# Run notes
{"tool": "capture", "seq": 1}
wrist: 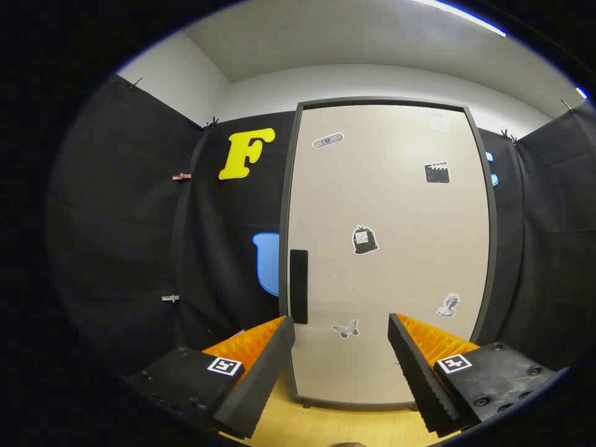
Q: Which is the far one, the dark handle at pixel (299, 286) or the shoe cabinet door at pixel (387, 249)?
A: Depth comparison of the dark handle at pixel (299, 286) and the shoe cabinet door at pixel (387, 249): the farther is the dark handle.
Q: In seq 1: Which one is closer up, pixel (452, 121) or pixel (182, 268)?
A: Between pixel (452, 121) and pixel (182, 268), the one closer to the camera is pixel (452, 121).
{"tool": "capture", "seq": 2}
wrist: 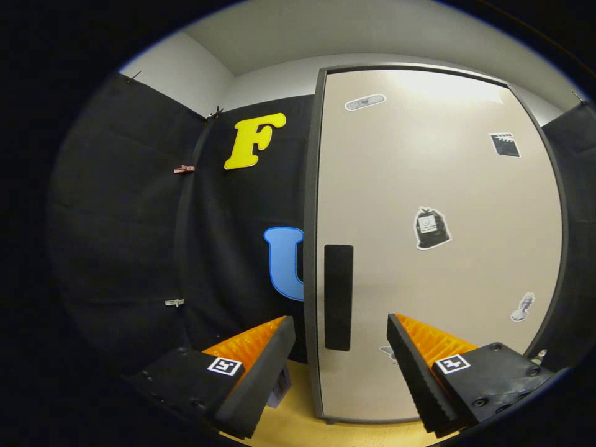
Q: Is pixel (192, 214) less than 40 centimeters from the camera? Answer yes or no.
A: No.
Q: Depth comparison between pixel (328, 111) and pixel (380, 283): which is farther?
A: Between pixel (328, 111) and pixel (380, 283), the one lying at greater depth is pixel (328, 111).
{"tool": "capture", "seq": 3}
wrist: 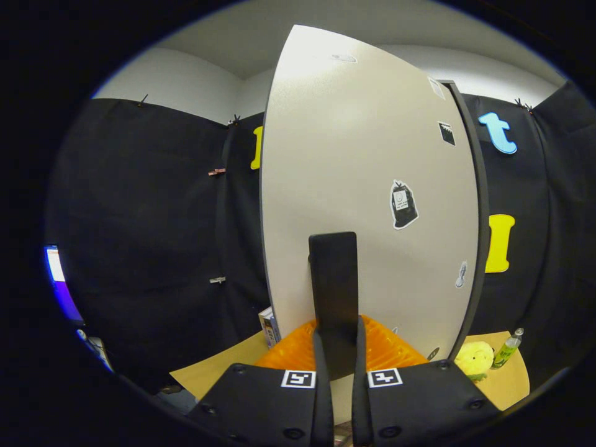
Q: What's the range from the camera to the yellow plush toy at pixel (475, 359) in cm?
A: The z-distance from the camera to the yellow plush toy at pixel (475, 359) is 30.5 centimeters.
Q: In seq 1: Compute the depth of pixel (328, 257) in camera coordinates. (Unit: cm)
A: The photo places pixel (328, 257) at a depth of 33.0 centimeters.
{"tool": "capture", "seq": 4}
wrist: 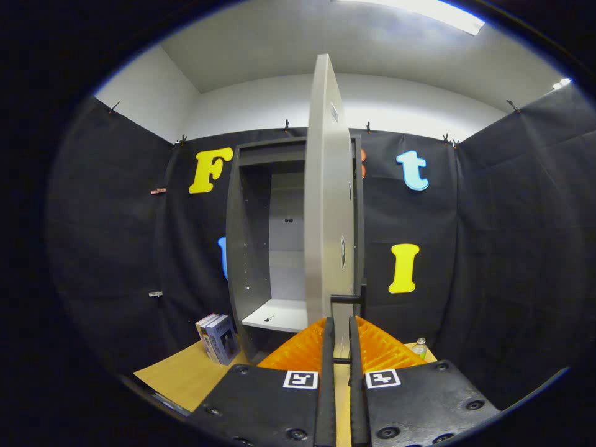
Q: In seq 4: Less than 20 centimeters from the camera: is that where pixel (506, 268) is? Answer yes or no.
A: No.
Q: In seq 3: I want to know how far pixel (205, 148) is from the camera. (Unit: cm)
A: Pixel (205, 148) lies at roughly 108.5 centimeters from the camera.
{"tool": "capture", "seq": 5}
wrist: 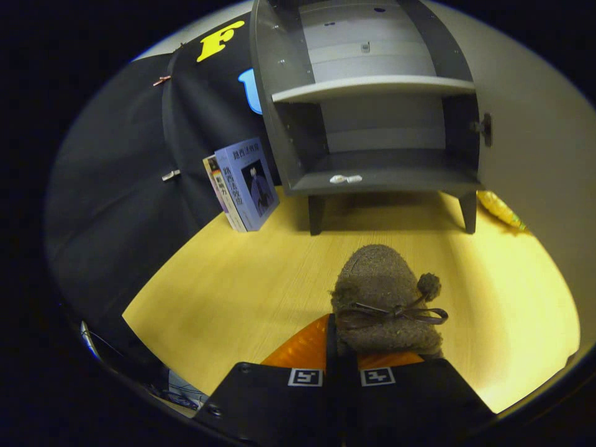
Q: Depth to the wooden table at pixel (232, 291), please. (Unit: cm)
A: The distance between the camera and the wooden table at pixel (232, 291) comes out to 37.1 centimeters.
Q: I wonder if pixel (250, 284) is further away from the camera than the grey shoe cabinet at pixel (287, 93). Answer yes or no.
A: Yes.
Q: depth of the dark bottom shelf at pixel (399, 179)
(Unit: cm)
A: The dark bottom shelf at pixel (399, 179) has a depth from the camera of 29.5 centimeters.
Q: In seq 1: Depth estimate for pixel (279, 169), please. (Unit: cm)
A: Measured from the camera, pixel (279, 169) is 90.9 centimeters away.
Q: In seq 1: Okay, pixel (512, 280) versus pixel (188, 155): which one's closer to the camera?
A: For pixel (512, 280) versus pixel (188, 155), closer to the camera is pixel (512, 280).
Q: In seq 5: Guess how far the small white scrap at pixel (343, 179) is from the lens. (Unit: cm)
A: The scene depth at the small white scrap at pixel (343, 179) is 34.4 centimeters.
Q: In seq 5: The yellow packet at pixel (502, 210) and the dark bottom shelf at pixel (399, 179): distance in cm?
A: distance from the yellow packet at pixel (502, 210) to the dark bottom shelf at pixel (399, 179) is roughly 25.3 centimeters
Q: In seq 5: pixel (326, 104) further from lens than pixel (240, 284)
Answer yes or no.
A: Yes.
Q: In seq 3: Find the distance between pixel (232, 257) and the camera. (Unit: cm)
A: The camera is separated from pixel (232, 257) by 105.3 centimeters.
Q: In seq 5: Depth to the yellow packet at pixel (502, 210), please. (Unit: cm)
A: Measured from the camera, the yellow packet at pixel (502, 210) is 25.7 centimeters away.
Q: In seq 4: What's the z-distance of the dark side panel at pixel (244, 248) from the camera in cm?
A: Looking through the camera, the dark side panel at pixel (244, 248) is about 63.2 centimeters away.
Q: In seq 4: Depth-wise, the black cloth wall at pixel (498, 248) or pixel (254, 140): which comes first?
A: Looking at the black cloth wall at pixel (498, 248) and pixel (254, 140), what sits nearer the lens is the black cloth wall at pixel (498, 248).
